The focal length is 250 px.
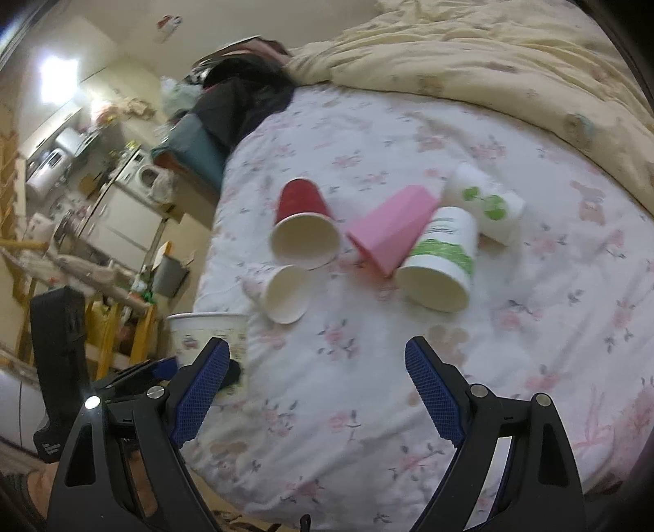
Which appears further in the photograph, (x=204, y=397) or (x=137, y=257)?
(x=137, y=257)

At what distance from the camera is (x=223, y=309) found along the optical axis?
377 millimetres

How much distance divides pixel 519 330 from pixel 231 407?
0.34 metres

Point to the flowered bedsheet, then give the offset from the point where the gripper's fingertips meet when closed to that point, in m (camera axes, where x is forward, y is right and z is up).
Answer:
[368,368], offset (0.104, 0.050, -0.059)

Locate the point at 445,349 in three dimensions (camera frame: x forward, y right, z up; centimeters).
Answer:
(20.1, 11.7, -7.1)

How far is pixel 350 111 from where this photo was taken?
0.48 m

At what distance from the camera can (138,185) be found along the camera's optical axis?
2134 mm

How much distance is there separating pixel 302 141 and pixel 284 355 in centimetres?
45.1

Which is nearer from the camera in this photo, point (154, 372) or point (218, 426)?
point (154, 372)

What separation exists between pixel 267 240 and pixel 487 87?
450 millimetres

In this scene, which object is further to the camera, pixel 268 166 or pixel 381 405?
pixel 268 166

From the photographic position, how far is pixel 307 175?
17.44 inches

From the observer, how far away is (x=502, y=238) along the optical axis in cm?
19.3

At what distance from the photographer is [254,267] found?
30.9cm

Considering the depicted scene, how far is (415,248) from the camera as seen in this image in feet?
0.69

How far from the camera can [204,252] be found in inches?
60.07

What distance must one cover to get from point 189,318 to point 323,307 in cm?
16.8

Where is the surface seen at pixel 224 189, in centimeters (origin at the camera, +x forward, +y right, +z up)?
(56.2, -22.6, 20.2)
